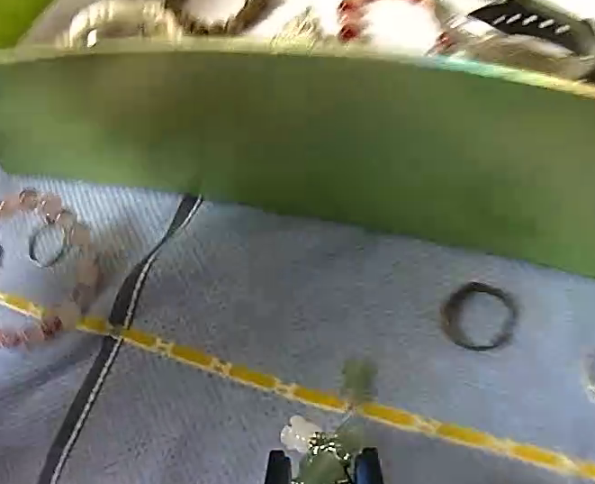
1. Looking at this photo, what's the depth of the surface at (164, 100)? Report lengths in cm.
Roughly 15.0 centimetres.
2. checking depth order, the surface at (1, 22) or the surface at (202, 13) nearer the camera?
Closer: the surface at (1, 22)
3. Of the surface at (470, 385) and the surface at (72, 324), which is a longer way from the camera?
Looks like the surface at (72, 324).
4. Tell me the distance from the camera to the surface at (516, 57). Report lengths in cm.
Approximately 17.7 centimetres.
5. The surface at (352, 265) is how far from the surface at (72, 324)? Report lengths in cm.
About 9.8 centimetres apart.
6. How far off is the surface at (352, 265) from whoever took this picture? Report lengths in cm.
About 17.3 centimetres.
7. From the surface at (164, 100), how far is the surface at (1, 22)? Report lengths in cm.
Roughly 12.2 centimetres.
